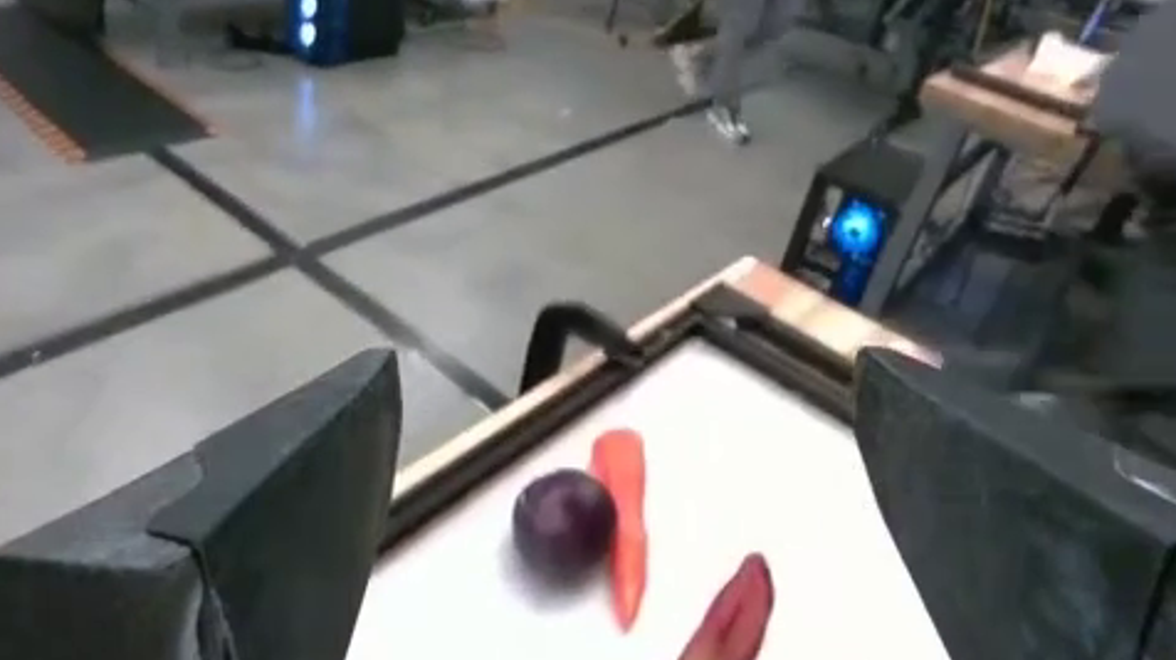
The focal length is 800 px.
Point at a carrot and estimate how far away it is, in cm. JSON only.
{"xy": [621, 448], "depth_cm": 58.1}
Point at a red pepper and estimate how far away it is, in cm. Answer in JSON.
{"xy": [730, 636], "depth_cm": 46.6}
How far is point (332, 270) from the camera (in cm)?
224.9
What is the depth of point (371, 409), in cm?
9.4
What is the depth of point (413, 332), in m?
2.074
